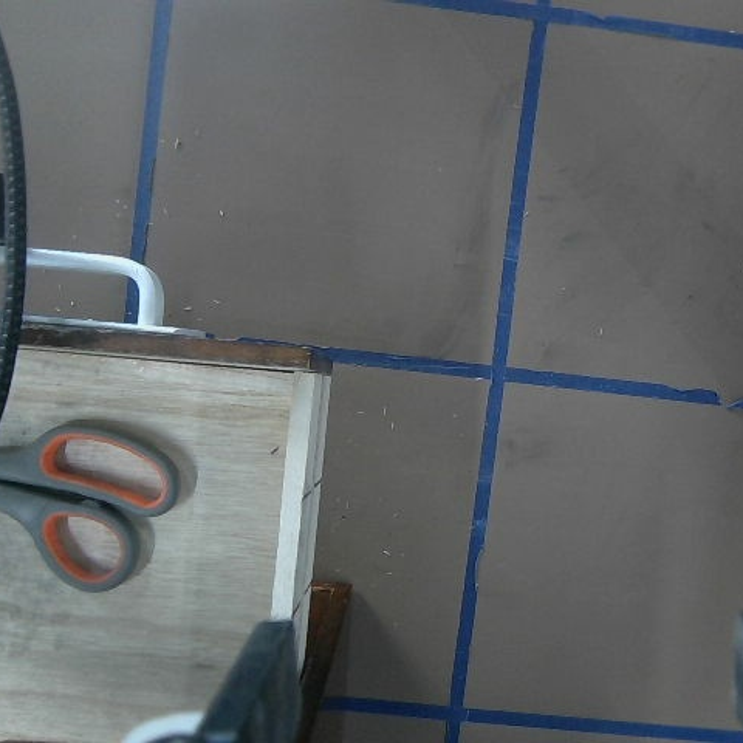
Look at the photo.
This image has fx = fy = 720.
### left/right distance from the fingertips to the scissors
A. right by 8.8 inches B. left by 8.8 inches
B.

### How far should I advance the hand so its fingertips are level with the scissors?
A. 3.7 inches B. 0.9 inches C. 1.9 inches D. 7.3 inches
D.

